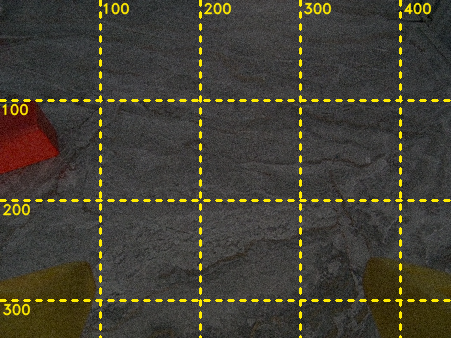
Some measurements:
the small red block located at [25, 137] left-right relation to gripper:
Left
